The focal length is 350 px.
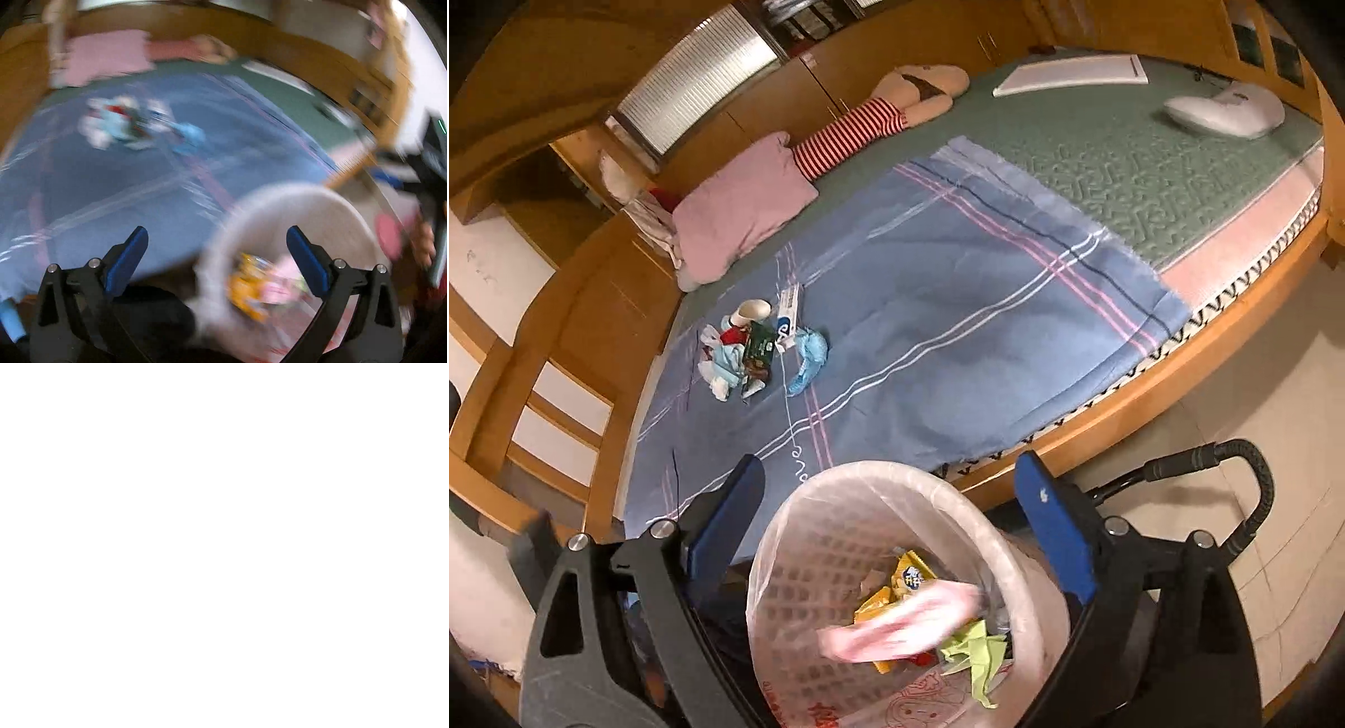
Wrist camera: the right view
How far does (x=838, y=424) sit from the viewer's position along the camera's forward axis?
380 millimetres

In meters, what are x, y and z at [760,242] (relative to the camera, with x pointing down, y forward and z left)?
(-0.364, 0.942, 0.396)

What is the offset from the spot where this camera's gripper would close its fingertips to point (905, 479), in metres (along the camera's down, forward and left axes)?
(0.038, 0.086, -0.007)

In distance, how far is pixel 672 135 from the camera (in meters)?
1.09

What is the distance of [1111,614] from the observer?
0.04m

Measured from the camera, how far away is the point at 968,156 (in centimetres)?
58.6

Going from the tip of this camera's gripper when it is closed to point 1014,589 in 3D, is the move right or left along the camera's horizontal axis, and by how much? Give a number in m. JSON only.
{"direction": "right", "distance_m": 0.060}

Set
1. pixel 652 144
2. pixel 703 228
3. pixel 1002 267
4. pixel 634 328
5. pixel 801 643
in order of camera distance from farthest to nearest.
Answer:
1. pixel 652 144
2. pixel 703 228
3. pixel 634 328
4. pixel 1002 267
5. pixel 801 643

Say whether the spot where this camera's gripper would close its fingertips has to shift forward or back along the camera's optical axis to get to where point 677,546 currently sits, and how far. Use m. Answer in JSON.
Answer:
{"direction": "back", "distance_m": 0.063}

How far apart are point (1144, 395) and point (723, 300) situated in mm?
914

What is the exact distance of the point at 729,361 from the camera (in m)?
0.53

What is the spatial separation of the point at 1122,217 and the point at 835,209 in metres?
0.63

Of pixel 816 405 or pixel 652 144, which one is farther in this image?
pixel 652 144

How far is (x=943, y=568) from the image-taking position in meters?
0.32

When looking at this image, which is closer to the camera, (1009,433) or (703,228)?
(1009,433)

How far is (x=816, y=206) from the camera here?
0.87m

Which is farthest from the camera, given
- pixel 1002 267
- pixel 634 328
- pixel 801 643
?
pixel 634 328

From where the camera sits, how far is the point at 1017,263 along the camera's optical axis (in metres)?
0.37

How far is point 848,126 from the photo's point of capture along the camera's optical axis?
0.96 m

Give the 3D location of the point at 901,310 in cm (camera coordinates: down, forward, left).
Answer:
(-6.6, 43.0, -1.1)

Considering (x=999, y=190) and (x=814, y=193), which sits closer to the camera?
(x=999, y=190)

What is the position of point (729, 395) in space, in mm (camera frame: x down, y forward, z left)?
(56, 542, 279)

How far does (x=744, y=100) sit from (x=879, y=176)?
37.11 inches

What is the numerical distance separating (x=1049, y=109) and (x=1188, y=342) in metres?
0.67

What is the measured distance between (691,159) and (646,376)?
103.0cm

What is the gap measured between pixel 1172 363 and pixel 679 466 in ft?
2.38

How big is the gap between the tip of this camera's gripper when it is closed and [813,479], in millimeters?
171
